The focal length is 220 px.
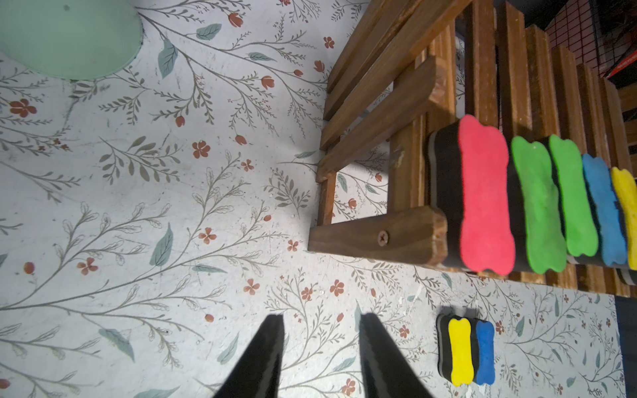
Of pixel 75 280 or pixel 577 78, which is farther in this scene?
pixel 577 78

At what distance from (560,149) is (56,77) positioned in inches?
14.79

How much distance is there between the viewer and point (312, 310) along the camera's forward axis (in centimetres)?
23.5

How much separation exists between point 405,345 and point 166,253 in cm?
27.8

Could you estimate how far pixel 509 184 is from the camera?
0.381ft

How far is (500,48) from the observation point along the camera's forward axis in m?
0.180

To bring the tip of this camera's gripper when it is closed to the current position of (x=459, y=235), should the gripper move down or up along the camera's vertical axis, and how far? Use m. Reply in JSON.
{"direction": "up", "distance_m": 0.036}

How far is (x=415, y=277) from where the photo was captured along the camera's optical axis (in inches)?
11.44

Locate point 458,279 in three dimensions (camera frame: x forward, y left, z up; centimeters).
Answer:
(31.7, -20.0, -10.8)

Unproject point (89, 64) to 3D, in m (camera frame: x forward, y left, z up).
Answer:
(0.184, 0.189, 0.104)

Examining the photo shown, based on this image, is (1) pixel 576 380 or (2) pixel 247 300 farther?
(1) pixel 576 380

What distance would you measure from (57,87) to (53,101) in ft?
0.040

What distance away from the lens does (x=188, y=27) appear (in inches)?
9.18

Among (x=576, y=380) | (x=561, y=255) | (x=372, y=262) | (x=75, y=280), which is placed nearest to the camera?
(x=561, y=255)

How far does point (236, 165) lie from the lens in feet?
0.753

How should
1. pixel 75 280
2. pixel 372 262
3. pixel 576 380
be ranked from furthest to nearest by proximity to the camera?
pixel 576 380, pixel 372 262, pixel 75 280

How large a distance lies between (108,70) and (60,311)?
0.188 meters

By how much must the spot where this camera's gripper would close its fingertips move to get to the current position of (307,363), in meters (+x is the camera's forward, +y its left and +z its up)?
(0.130, 0.011, -0.105)

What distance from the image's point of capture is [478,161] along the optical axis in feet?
0.337

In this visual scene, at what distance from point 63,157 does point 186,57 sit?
135mm

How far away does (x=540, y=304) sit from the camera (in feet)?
1.226

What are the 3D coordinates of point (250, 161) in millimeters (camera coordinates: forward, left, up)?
(236, 71, 37)

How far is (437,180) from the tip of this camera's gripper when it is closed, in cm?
8.3

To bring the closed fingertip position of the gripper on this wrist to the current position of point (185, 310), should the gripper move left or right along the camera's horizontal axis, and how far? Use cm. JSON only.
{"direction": "left", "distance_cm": 11.6}

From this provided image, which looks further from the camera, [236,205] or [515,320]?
[515,320]

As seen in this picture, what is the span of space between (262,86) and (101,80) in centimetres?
14.2

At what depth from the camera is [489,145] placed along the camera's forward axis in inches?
4.27
